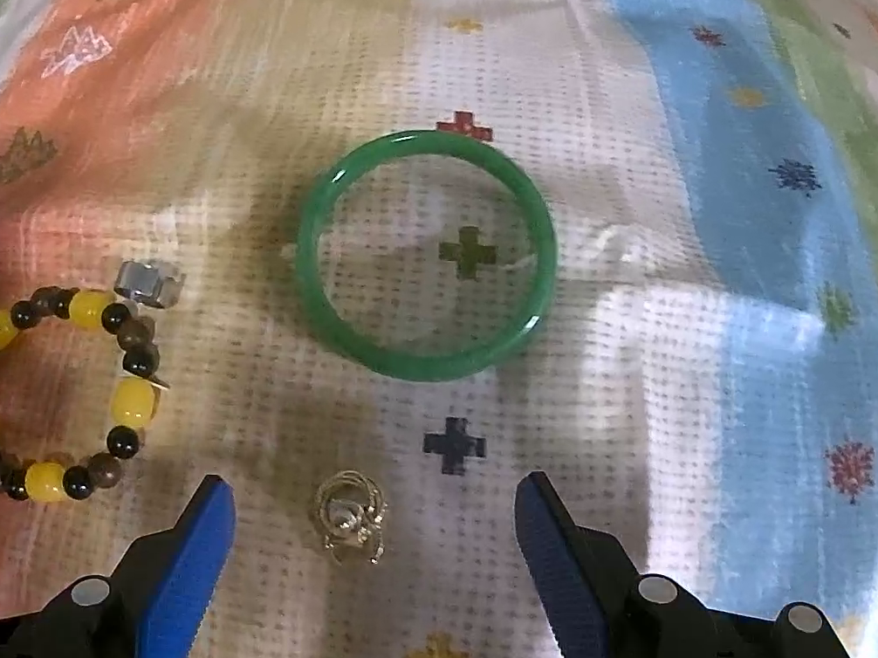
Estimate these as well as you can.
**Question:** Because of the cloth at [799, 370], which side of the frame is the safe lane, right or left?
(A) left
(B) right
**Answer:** A

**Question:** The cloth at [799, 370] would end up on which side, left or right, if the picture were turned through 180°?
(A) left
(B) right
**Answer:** A

